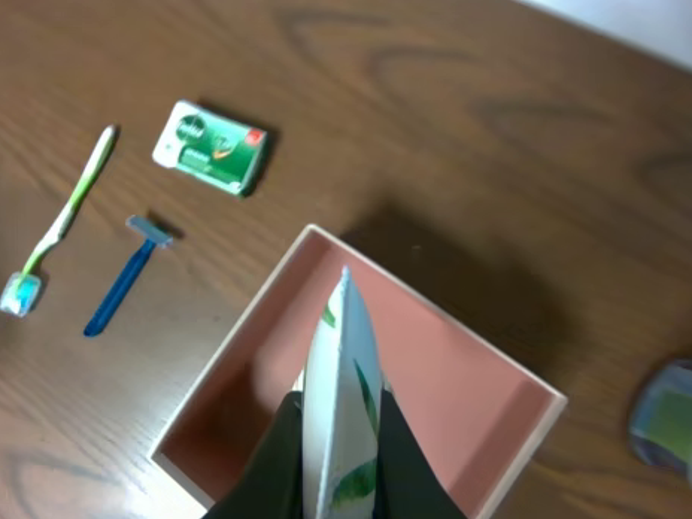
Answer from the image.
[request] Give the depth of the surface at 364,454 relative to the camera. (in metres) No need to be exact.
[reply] 0.07 metres, roughly.
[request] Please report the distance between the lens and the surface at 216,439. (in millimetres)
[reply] Around 392 millimetres.
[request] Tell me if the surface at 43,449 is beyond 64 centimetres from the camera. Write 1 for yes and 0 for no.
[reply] 0
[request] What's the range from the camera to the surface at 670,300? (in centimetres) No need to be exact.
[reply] That's 38 centimetres.
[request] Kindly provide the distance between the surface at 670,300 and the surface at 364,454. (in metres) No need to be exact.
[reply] About 0.39 metres.
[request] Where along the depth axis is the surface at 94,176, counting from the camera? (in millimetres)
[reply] Somewhere near 437 millimetres.
